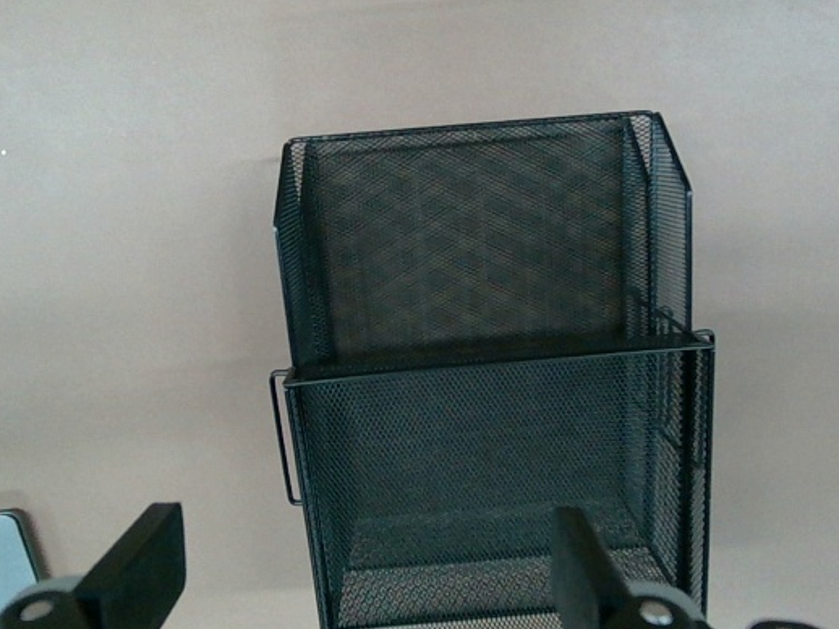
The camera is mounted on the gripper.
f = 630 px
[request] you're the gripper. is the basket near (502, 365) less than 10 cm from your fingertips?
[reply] Nope.
